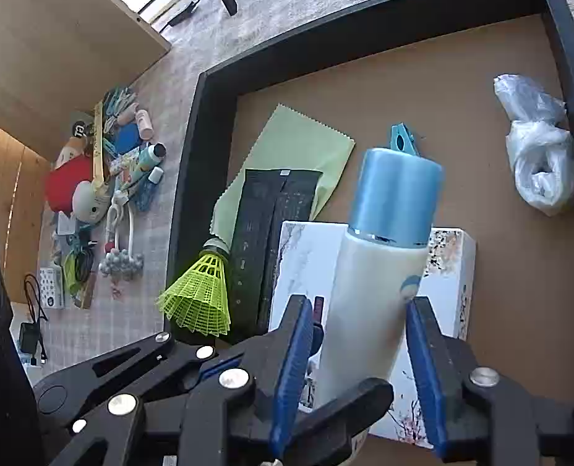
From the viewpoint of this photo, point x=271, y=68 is 0.33m away.
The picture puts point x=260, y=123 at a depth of 0.35m.
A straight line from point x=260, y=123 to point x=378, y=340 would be 0.28m long.
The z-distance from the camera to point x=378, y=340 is 0.12m.
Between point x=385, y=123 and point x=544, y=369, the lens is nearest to point x=544, y=369.
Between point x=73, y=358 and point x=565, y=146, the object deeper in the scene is point x=73, y=358.
